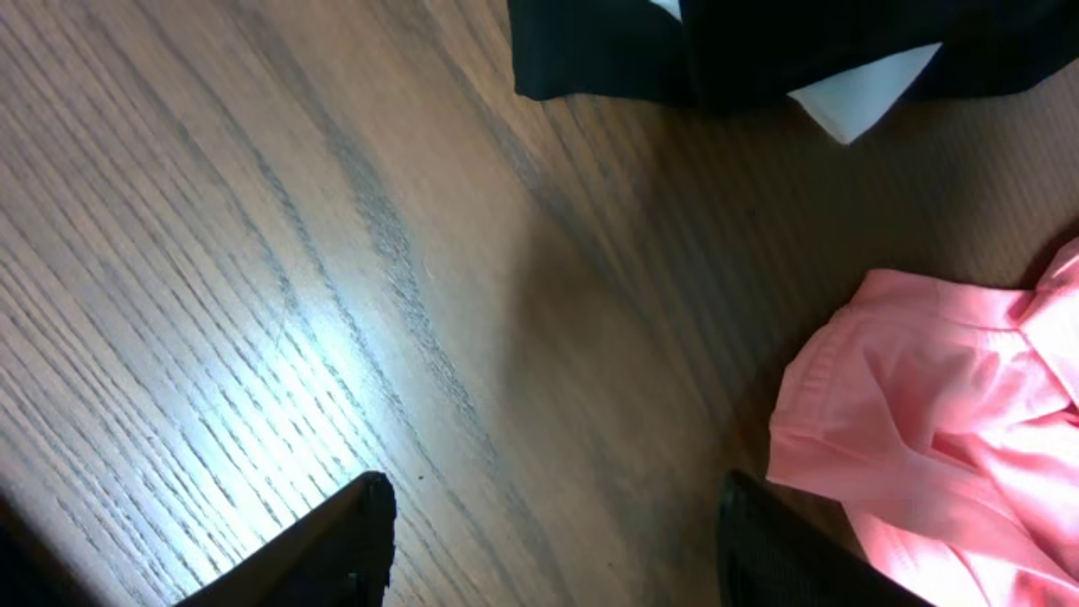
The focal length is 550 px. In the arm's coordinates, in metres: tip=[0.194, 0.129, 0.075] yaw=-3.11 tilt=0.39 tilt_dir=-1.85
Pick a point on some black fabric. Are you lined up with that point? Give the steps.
Black fabric: pixel (747, 49)
Where the gripper would land: (508, 383)
Gap right in the picture ~ 0.047 m
Gap up in the picture ~ 0.086 m
Picture right, in the arm's axes = (cos(yaw), sin(yaw)) = (cos(-3.11), sin(-3.11)) = (-1.000, -0.032)
Picture up, in the arm's axes = (-sin(yaw), cos(yaw)) = (0.032, -1.000)
Move = gap right * picture right + gap up * picture up = 0.047 * (-1.000, -0.032) + 0.086 * (0.032, -1.000) = (-0.044, -0.088) m
Target = tip + move = (0.194, 0.129) + (-0.044, -0.088) = (0.150, 0.041) m
Distance to move = sqrt((-0.044)**2 + (-0.088)**2) = 0.098 m
Lined up (within 0.02 m)? 0.098 >= 0.02, so no
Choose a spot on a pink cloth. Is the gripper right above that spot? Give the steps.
Pink cloth: pixel (928, 415)
Where the gripper would land: (508, 383)
Gap right in the picture ~ 0.139 m
Gap up in the picture ~ -0.009 m
Picture right, in the arm's axes = (cos(yaw), sin(yaw)) = (cos(-3.11), sin(-3.11)) = (-1.000, -0.032)
Picture up, in the arm's axes = (-sin(yaw), cos(yaw)) = (0.032, -1.000)
Move = gap right * picture right + gap up * picture up = 0.139 * (-1.000, -0.032) + (-0.009) * (0.032, -1.000) = (-0.139, 0.005) m
Target = tip + move = (0.194, 0.129) + (-0.139, 0.005) = (0.055, 0.134) m
Distance to move = sqrt((-0.139)**2 + 0.005**2) = 0.139 m
Lined up (within 0.02 m)? 0.139 >= 0.02, so no
